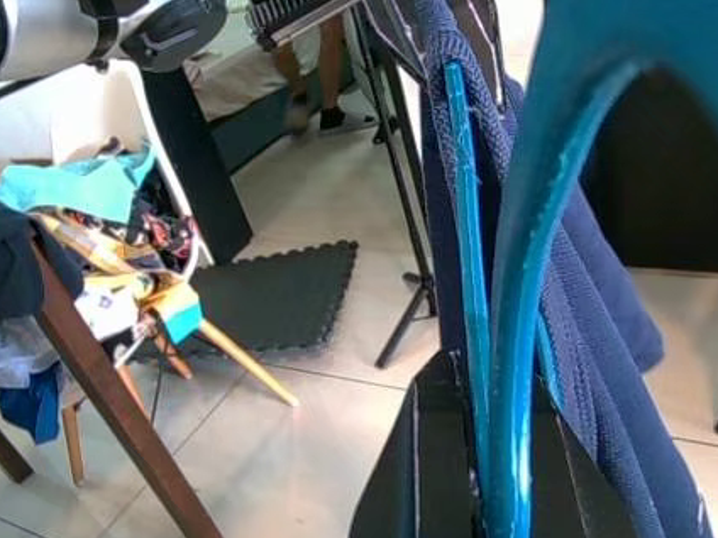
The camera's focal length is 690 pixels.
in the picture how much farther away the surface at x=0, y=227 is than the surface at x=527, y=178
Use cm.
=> 82.3 cm
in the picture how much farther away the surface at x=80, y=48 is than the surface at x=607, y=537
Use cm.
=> 27.1 cm
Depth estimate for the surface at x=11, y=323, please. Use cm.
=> 94.3 cm
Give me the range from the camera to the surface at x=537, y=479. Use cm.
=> 7.2 cm
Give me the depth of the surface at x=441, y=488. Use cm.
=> 7.1 cm
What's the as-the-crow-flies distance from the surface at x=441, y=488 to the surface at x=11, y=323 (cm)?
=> 98.9 cm
